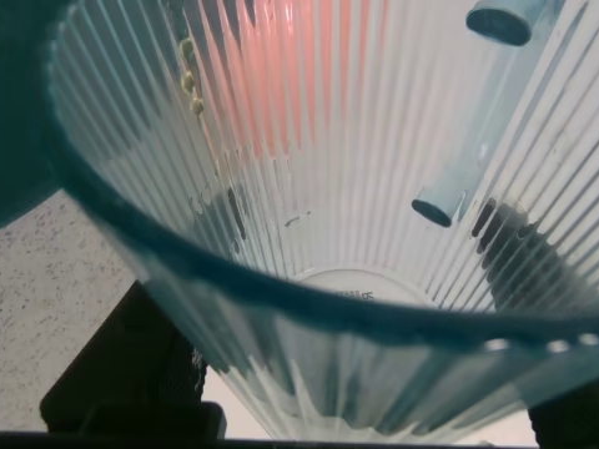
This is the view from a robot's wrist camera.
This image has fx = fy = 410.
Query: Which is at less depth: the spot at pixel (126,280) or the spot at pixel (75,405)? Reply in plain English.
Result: the spot at pixel (75,405)
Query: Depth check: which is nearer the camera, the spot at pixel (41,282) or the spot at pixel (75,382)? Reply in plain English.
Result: That would be the spot at pixel (75,382).
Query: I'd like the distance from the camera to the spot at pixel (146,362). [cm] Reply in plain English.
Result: Maybe 7.3 cm.
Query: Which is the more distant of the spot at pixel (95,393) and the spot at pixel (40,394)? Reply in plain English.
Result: It would be the spot at pixel (40,394).
